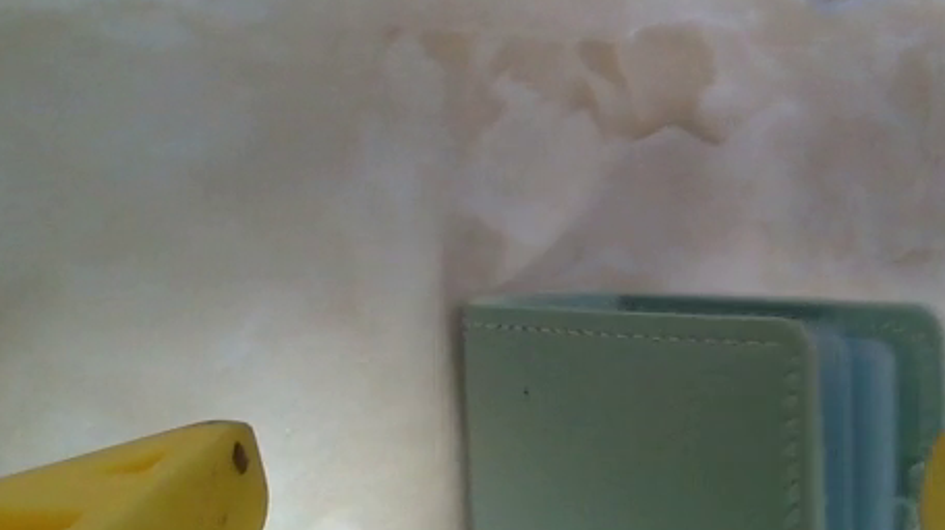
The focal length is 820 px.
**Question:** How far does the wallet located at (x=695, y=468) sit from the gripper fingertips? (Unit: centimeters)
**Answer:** 2.5cm.

